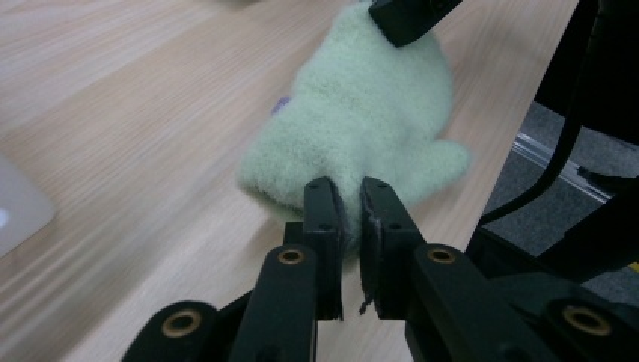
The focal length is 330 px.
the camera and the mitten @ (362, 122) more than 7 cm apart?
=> Yep
